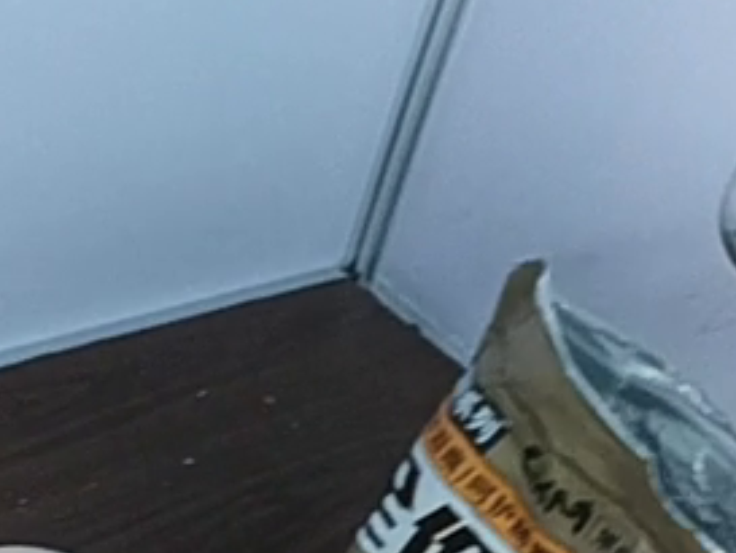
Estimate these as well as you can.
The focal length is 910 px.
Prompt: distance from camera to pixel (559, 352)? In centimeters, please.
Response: 32.9 cm.

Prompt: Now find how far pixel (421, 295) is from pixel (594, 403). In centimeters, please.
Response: 69.6 cm.

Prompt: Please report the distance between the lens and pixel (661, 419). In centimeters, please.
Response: 31.6 cm.

